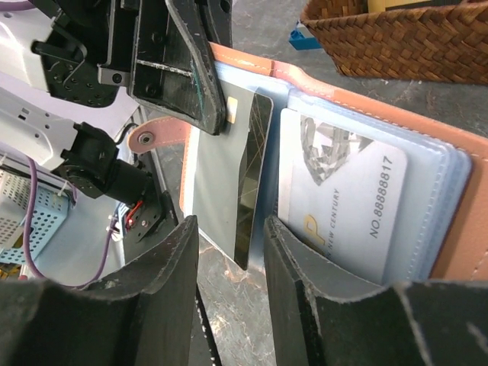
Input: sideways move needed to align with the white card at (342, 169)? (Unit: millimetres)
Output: 34 mm to the right
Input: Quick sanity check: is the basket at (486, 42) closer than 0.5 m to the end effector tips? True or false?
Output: true
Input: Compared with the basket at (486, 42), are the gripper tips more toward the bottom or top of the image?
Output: bottom
